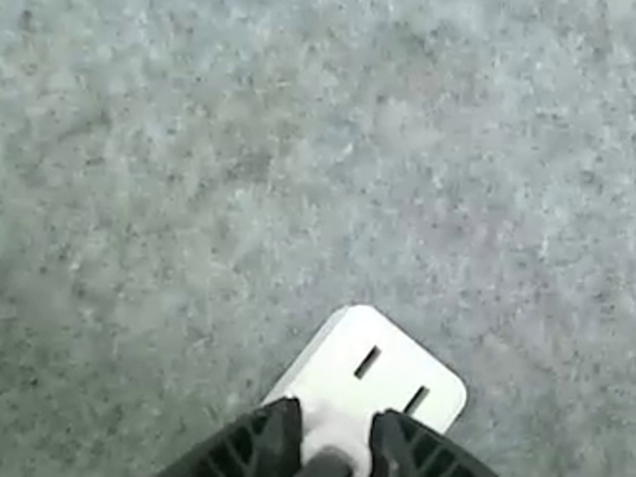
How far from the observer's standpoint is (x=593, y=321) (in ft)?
0.628

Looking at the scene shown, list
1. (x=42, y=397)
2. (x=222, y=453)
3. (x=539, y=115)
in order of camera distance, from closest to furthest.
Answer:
(x=222, y=453)
(x=42, y=397)
(x=539, y=115)

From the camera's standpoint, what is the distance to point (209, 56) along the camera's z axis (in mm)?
179

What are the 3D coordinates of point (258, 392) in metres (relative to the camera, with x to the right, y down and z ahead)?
(-0.012, 0.030, 0.170)

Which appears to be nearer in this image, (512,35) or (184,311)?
(184,311)

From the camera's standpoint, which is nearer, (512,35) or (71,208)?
(71,208)

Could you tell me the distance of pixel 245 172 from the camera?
0.579ft

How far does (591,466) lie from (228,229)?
0.095 meters

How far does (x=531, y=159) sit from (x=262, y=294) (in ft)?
0.228

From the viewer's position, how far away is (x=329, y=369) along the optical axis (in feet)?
0.545

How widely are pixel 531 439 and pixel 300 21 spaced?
0.102m

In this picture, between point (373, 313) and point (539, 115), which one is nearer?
point (373, 313)

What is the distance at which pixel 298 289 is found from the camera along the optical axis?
0.175 metres

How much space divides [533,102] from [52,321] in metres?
0.113

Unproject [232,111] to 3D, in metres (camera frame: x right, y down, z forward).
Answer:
(-0.017, -0.025, 0.178)

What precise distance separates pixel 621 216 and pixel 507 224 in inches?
1.18

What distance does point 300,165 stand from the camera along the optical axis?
0.179 metres

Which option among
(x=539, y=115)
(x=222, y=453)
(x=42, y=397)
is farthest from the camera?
(x=539, y=115)

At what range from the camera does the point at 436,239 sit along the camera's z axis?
0.185 m

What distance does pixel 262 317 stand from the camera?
173 millimetres

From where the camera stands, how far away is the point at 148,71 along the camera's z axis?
17.5 cm

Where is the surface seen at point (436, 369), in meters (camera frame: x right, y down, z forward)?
(0.024, 0.027, 0.172)
